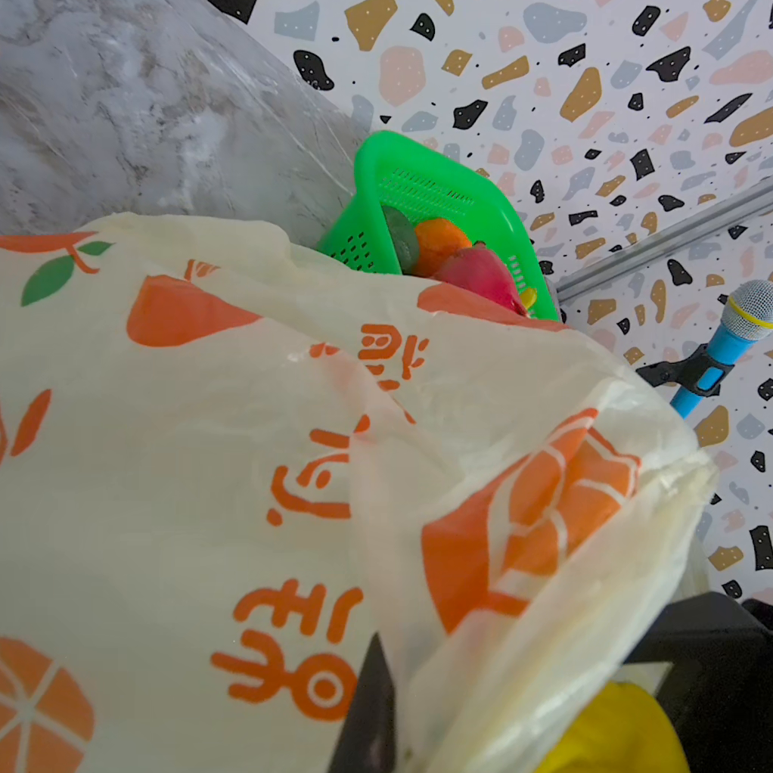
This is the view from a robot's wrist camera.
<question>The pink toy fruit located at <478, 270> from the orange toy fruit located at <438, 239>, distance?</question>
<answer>About 3 inches</answer>
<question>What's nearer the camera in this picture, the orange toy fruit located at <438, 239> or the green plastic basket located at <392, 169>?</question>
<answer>The green plastic basket</answer>
